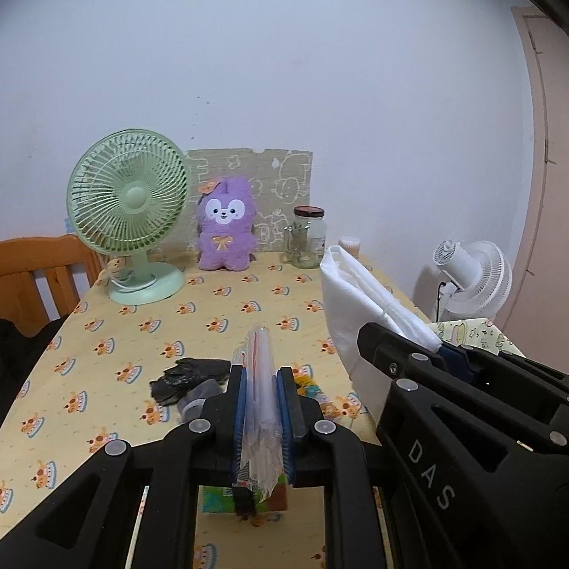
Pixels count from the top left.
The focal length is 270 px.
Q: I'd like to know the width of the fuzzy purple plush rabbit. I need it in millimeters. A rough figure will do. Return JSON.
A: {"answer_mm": 125}
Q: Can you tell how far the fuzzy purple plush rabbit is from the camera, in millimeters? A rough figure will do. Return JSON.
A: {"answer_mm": 591}
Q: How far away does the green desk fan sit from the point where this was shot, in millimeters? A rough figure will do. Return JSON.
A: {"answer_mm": 356}
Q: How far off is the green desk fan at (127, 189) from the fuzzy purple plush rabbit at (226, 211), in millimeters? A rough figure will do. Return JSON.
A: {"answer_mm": 269}
